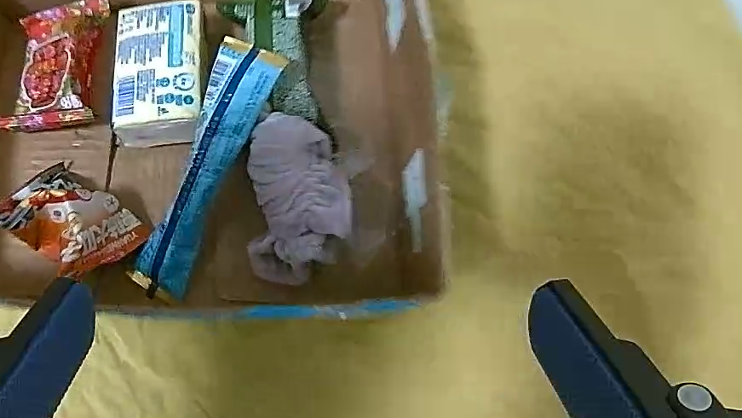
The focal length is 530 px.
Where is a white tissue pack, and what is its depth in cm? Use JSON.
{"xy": [158, 72], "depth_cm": 38.1}
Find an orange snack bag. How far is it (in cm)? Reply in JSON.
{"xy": [71, 220], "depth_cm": 34.3}
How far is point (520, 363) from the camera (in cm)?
32.6
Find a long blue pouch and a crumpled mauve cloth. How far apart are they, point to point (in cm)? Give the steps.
Long blue pouch: pixel (212, 152), depth: about 36.9 cm
Crumpled mauve cloth: pixel (301, 203), depth: about 33.0 cm
Difference in the image plane: about 7.0 cm
Depth difference = 36.9 - 33.0 = 3.9 cm
Straight-line distance = sqrt(difference in the image plane^2 + depth difference^2) = sqrt(7.0^2 + 3.9^2) = 8.0 cm
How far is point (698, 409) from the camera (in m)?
0.06
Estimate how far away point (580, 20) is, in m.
0.43
